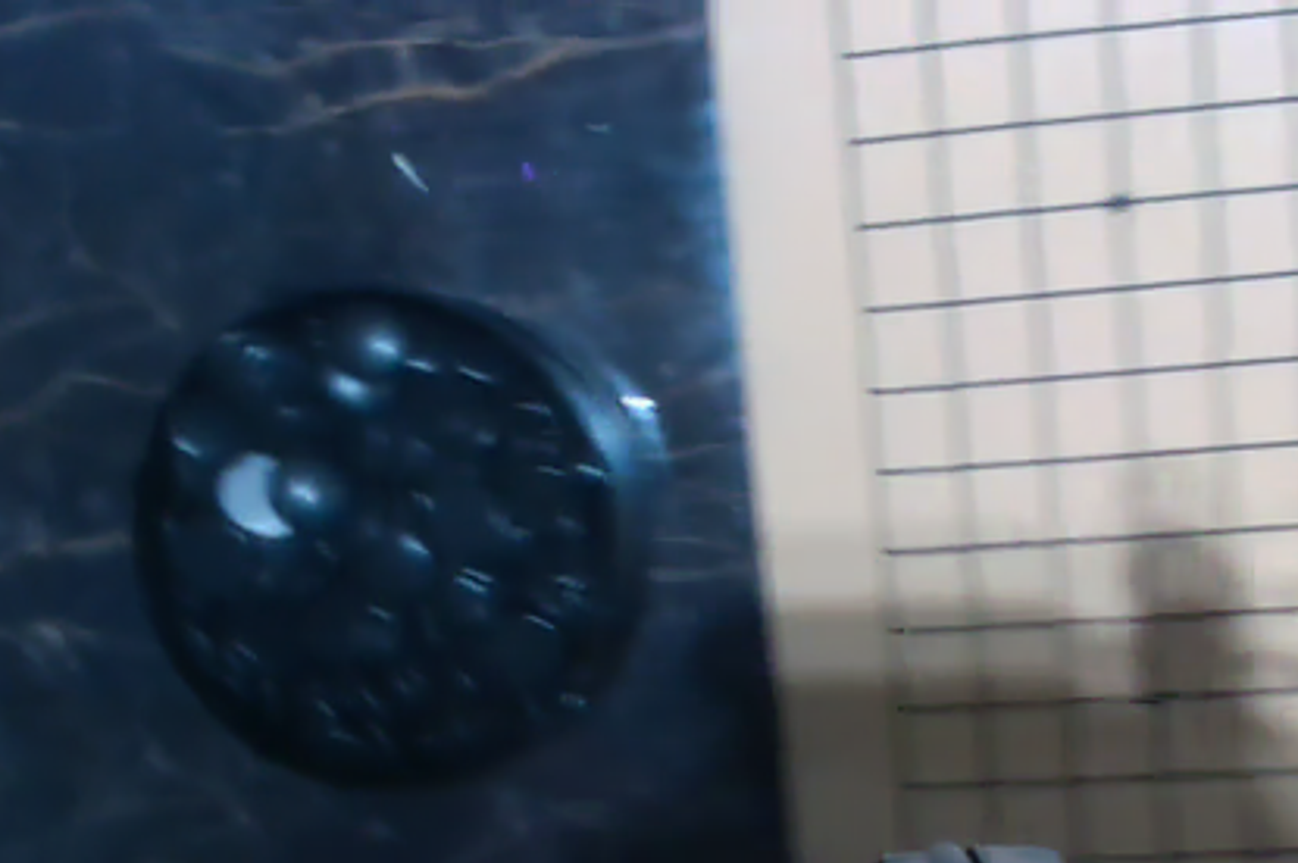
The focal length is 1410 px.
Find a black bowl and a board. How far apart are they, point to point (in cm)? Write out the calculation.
Black bowl: at (395, 536), depth: about 37.1 cm
Board: at (1205, 470), depth: about 39.0 cm
Difference in the image plane: about 21.9 cm
Depth difference = 39.0 - 37.1 = 1.9 cm
Straight-line distance = sqrt(difference in the image plane^2 + depth difference^2) = sqrt(21.9^2 + 1.9^2) = 22.0 cm
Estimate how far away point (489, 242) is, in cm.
40.2
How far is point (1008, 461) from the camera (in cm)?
39.5
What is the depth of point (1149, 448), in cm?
39.1
